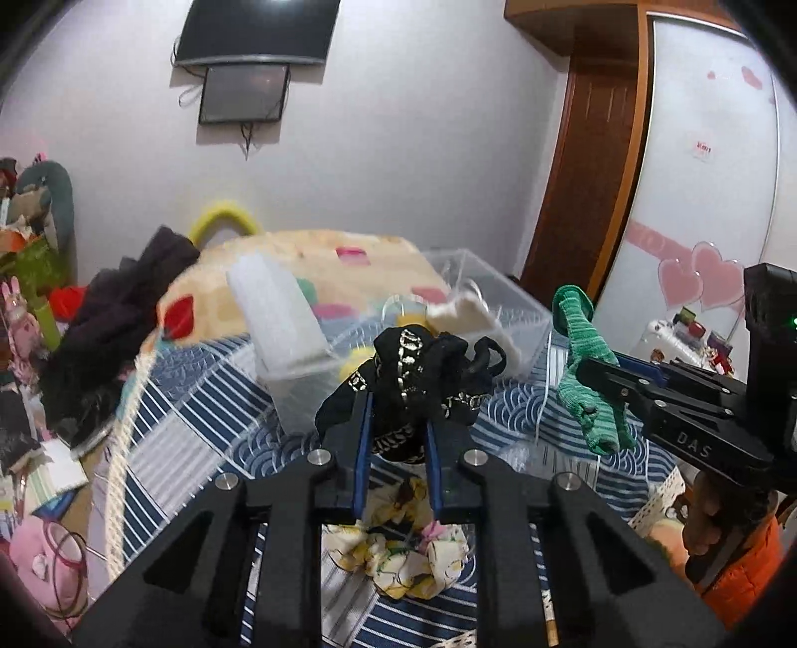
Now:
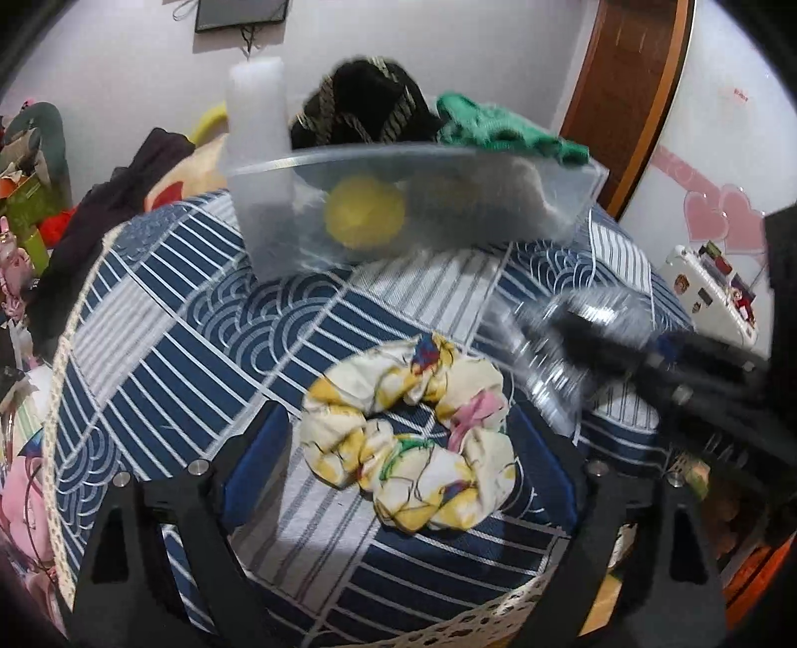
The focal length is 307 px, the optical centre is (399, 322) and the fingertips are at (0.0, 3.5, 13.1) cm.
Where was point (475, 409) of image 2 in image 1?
[432, 530]
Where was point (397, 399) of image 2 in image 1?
[387, 521]
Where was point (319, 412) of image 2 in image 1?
[338, 533]
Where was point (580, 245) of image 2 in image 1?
[536, 377]
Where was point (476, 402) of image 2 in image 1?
[432, 526]
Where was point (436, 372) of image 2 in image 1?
[412, 504]
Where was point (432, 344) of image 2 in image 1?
[409, 488]
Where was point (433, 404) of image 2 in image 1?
[410, 523]
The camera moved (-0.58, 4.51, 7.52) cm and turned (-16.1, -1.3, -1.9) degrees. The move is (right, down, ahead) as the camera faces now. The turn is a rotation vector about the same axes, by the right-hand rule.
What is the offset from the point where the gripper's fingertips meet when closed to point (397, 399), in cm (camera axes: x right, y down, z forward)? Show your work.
Same point in image 1: (387, 521)
Lens distortion: too large to triangulate
Depth by eye ≈ 12.2 cm
Right of the camera = (x − centre x) × depth / focal length = (397 − 399) × 12.2 / 307 = -0.1 cm
Down from the camera = (y − centre y) × depth / focal length = (399 − 322) × 12.2 / 307 = 3.1 cm
Offset = (right, down, depth) − fingertips = (-0.1, 3.1, 12.2) − (0.0, 3.5, 13.1) = (-0.1, -0.4, -0.9) cm
Is that point where the fingertips would close? yes
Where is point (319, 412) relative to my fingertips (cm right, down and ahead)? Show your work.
Same point in image 1: (338, 533)
Lens distortion: too large to triangulate
Depth by eye ≈ 11.1 cm
Right of the camera ≈ -3.1 cm
Down from the camera ≈ 3.5 cm
Offset = (right, down, depth) − fingertips = (-3.1, 3.5, 11.1) − (0.0, 3.5, 13.1) = (-3.1, 0.0, -2.0) cm
Is that point where the fingertips would close? maybe
